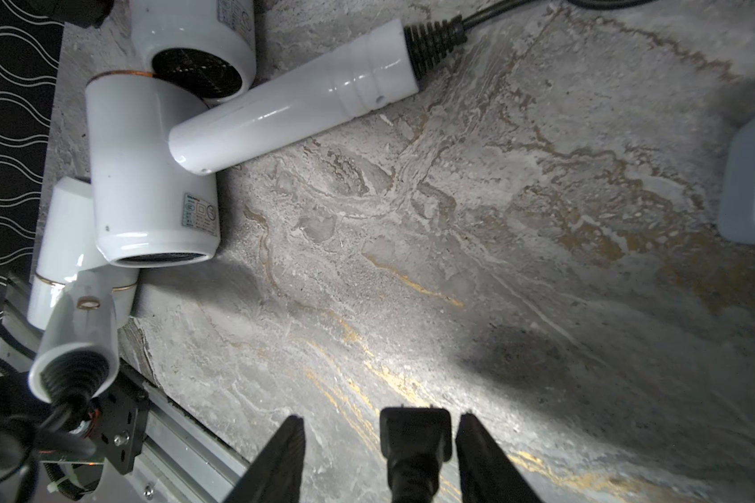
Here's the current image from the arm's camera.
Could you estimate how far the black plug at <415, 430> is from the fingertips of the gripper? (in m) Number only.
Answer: 0.013
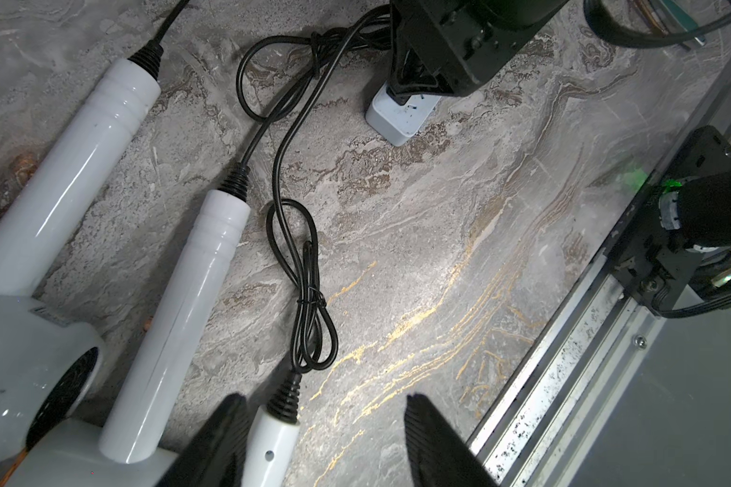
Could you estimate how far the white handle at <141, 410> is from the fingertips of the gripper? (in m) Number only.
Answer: 0.159
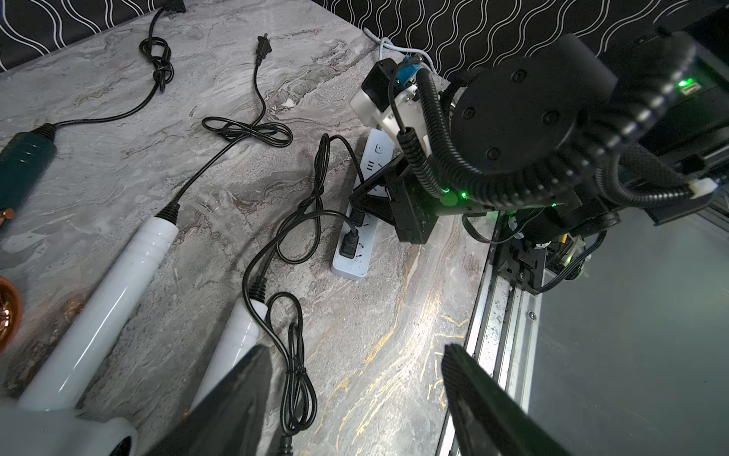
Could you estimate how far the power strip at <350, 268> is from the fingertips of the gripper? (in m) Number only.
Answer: 0.214
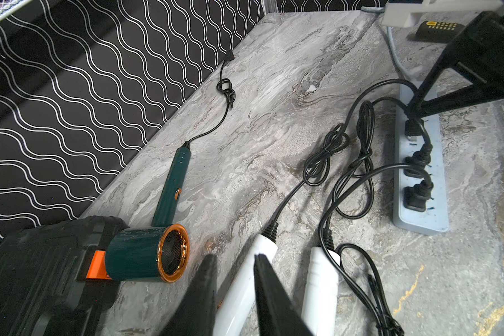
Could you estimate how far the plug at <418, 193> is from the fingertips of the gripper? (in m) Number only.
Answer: 0.239
